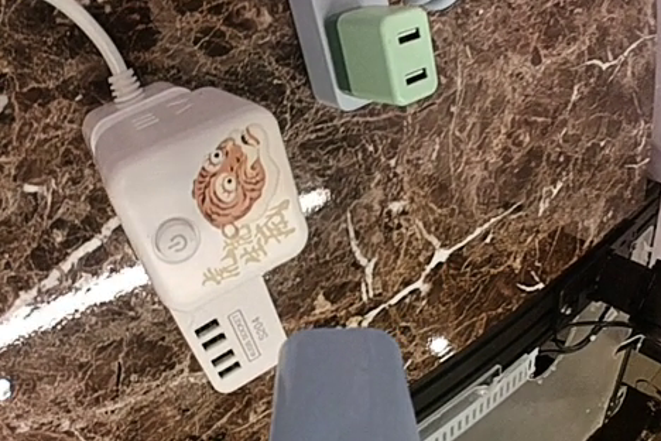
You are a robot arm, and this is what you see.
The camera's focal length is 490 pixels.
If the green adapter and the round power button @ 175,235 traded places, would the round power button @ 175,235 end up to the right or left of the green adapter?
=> right
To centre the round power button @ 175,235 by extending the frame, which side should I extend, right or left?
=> left
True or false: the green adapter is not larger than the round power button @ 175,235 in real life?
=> false
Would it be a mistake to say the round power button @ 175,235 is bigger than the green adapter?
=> yes
